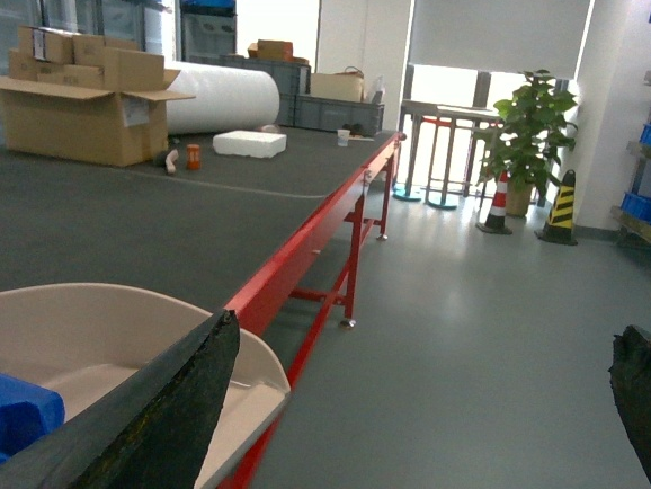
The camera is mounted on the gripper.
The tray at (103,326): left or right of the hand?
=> Left!
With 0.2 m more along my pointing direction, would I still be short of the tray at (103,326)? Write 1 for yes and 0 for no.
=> 0
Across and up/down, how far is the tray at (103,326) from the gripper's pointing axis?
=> 0.183 m left / 0.131 m down
